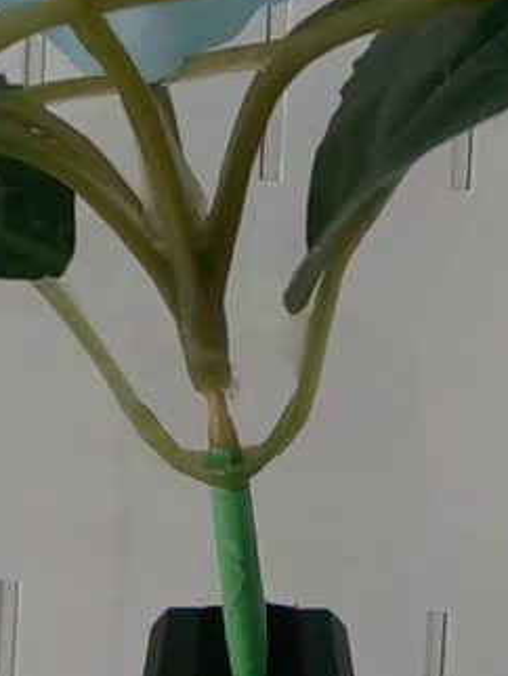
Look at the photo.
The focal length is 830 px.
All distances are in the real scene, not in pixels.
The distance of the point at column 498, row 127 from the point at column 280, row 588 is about thirteen centimetres.
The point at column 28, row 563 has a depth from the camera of twenty-two centimetres.
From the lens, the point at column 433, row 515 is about twenty-one centimetres away.
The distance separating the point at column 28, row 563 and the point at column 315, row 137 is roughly thirteen centimetres.
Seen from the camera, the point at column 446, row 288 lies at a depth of twenty-one centimetres.
